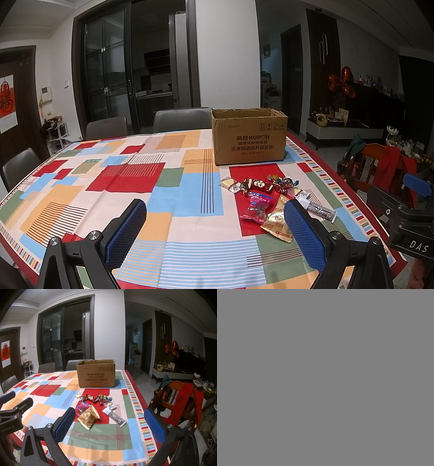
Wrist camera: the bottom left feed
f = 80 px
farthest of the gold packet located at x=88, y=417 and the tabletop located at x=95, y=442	the gold packet
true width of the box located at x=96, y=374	22.9 cm
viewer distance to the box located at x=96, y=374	48.8 cm
